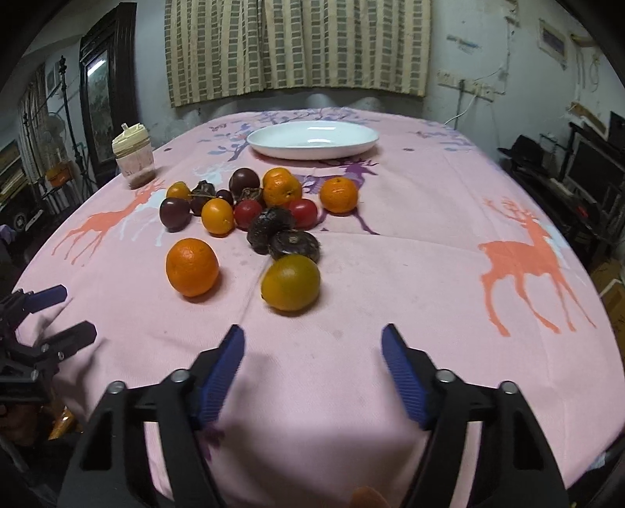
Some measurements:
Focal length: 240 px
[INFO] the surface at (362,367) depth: 0.131 metres.
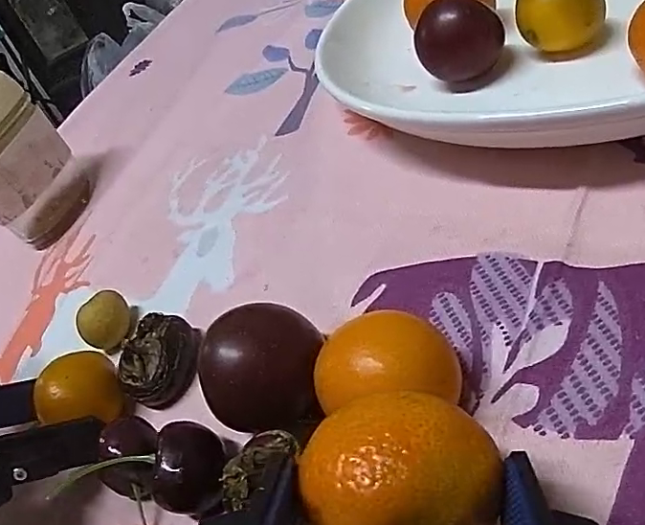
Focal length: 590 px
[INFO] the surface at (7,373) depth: 0.304 metres.
